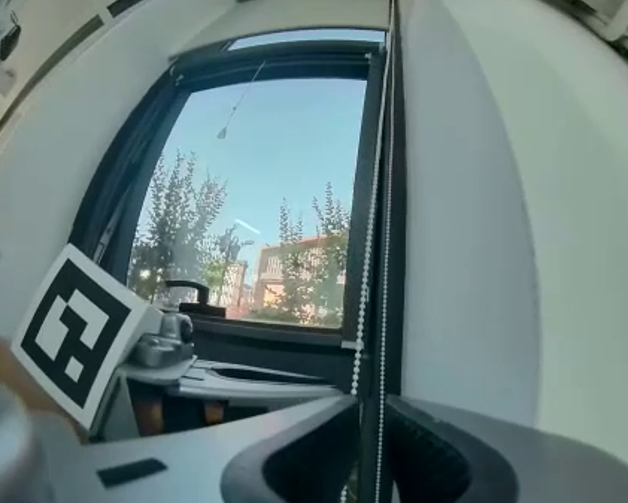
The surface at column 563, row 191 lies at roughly 0.057m from the camera.
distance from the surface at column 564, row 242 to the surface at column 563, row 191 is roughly 0.024m
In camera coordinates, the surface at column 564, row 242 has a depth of 0.052m.
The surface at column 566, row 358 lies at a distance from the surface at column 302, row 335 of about 0.300m.
